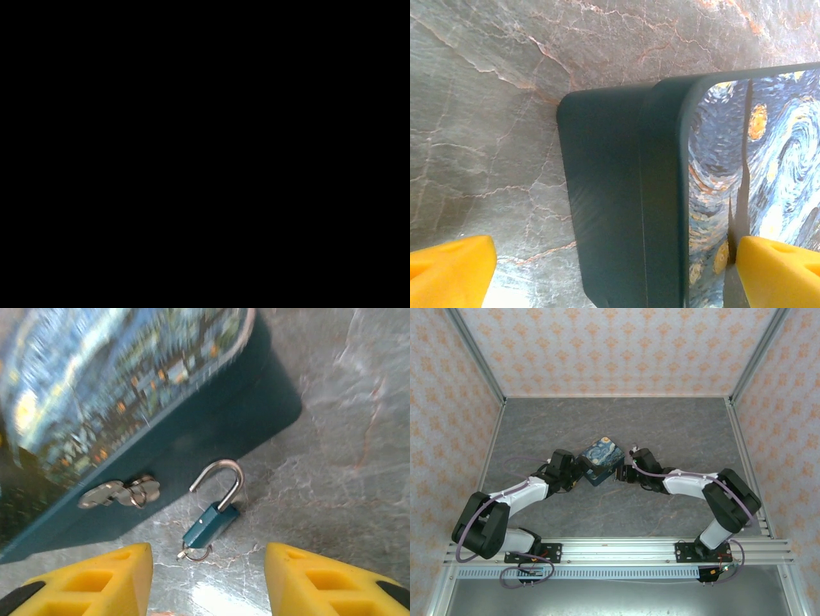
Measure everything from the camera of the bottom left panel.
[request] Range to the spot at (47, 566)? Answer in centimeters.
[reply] 22.9 centimeters
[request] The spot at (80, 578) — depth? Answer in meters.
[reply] 0.070 meters
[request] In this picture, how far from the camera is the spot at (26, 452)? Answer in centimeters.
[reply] 11.8 centimeters
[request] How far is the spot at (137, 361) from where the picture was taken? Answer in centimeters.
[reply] 8.5 centimeters
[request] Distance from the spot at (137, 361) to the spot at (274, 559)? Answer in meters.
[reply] 0.080 meters
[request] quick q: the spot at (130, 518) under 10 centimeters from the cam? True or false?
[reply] false
